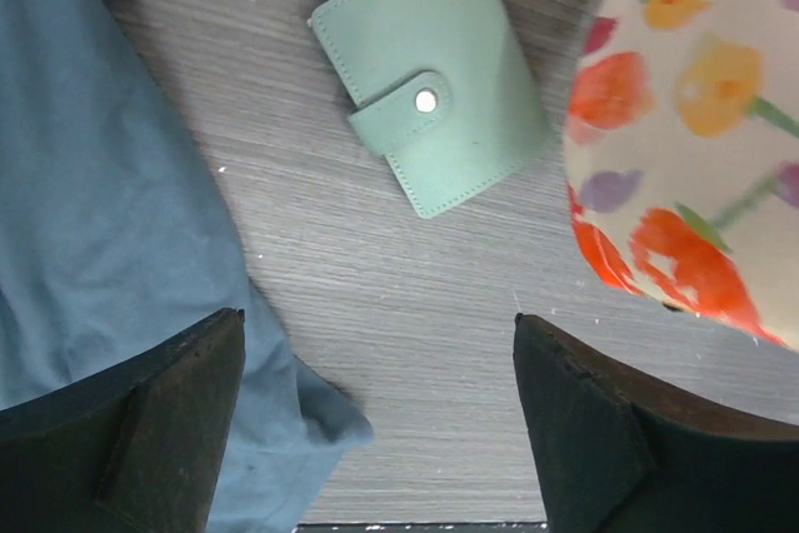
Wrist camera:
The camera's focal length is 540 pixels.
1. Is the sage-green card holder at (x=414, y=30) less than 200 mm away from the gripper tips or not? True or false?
true
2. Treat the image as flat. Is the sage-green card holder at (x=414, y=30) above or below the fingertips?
above
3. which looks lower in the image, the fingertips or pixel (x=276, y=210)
the fingertips
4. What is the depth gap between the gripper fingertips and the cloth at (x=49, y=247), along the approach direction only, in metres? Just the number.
0.057
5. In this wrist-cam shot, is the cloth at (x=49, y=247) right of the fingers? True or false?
false
